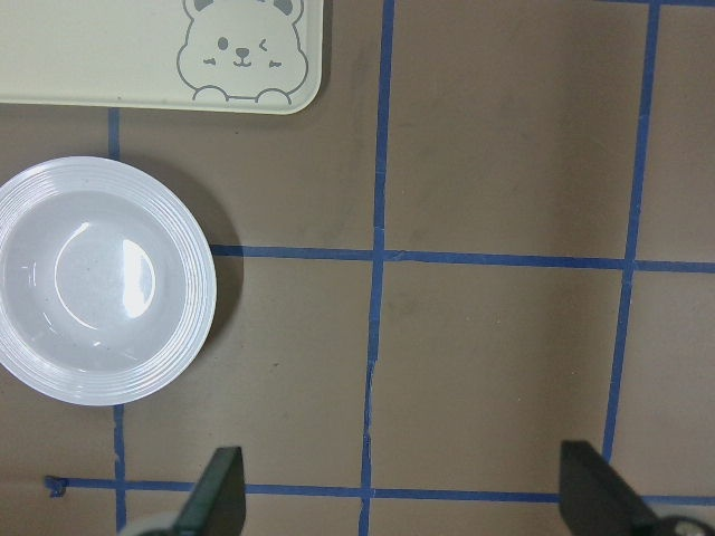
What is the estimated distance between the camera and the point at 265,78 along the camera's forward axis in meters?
0.463

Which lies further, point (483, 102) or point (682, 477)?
point (682, 477)

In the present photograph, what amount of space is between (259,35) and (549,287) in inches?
13.79

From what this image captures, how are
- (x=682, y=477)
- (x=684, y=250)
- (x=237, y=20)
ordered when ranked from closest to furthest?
(x=237, y=20)
(x=684, y=250)
(x=682, y=477)

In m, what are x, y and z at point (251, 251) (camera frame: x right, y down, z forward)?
(-0.101, -0.015, 0.485)

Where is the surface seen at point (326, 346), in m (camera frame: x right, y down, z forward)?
(-0.032, 0.075, 0.498)

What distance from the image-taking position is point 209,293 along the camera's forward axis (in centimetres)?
45.6

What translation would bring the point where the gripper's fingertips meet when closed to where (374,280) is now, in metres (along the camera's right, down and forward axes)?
(0.002, -0.046, 0.330)

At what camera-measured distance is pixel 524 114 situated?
1.542ft

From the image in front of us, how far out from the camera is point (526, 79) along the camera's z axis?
1.528 feet

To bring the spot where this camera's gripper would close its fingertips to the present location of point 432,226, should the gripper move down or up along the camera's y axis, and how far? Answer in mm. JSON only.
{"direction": "up", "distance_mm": 97}

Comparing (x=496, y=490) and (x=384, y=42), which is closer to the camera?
(x=384, y=42)

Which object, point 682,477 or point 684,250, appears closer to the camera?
point 684,250

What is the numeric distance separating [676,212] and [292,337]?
379 mm

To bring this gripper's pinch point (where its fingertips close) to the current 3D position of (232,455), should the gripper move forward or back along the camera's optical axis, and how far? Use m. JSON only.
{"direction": "back", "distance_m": 0.020}

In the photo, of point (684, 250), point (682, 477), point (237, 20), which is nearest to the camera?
point (237, 20)

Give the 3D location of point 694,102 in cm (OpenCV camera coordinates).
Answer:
(30.4, -15.1, 46.9)

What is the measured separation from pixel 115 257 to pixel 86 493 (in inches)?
9.56

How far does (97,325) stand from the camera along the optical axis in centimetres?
48.7

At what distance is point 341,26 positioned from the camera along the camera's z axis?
18.05 inches

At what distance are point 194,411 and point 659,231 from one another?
474mm

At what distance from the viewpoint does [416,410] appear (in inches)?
19.97

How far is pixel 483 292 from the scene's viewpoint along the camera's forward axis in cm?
49.2

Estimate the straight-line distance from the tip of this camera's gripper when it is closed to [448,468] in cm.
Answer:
39.0

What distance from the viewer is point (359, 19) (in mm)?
458

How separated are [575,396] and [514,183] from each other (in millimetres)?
217

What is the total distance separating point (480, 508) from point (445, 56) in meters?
0.437
